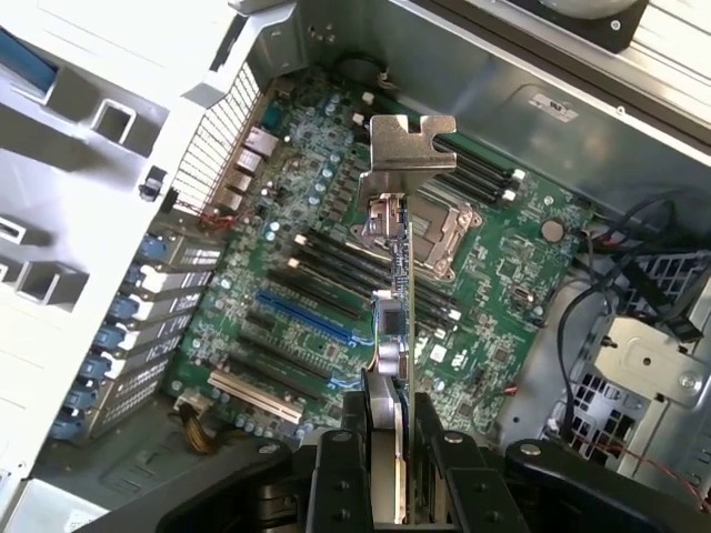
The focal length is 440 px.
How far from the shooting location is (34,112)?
39.0 cm

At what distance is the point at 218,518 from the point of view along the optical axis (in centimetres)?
9.5

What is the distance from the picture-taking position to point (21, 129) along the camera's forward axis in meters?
0.323

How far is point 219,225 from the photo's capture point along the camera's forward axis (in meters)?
0.367

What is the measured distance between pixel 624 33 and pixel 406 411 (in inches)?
17.79

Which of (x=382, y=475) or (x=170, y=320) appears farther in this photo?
(x=170, y=320)

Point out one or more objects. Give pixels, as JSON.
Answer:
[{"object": "gpu", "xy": [397, 284]}]

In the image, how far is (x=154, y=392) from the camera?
377mm

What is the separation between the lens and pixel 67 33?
39.8cm

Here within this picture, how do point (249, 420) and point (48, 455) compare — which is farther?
point (249, 420)

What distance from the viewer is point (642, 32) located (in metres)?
0.425

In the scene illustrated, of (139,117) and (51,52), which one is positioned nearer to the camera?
(139,117)

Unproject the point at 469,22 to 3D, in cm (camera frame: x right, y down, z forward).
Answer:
(6.3, -13.8, 24.2)

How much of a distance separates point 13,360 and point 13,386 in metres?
0.025

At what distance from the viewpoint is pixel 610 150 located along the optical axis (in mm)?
295

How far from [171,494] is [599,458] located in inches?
13.96

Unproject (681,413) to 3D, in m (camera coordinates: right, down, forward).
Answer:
(0.239, 0.105, 0.318)

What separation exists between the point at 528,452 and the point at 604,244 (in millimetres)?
352
